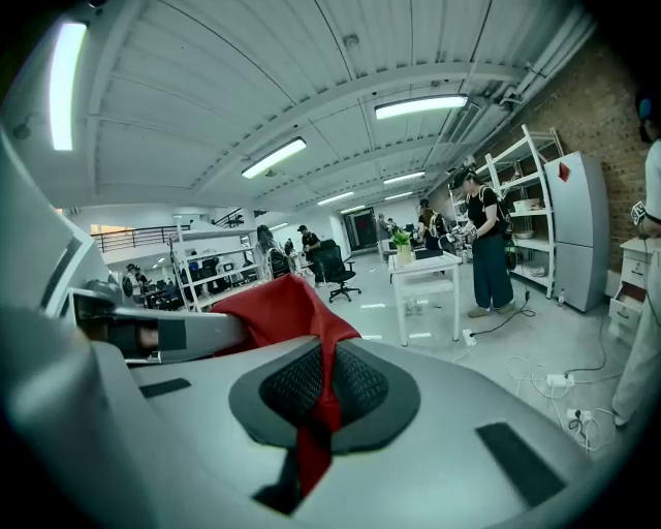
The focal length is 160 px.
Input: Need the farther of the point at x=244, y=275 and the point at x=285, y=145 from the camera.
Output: point at x=244, y=275
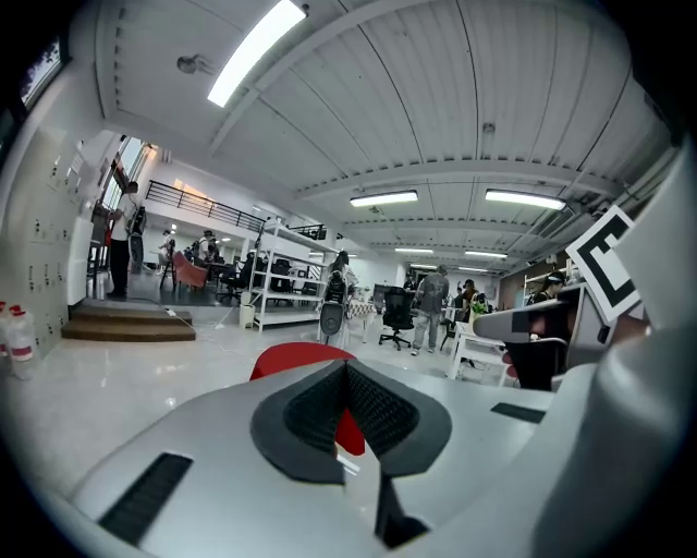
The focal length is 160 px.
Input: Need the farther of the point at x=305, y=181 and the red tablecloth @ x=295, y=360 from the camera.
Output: point at x=305, y=181
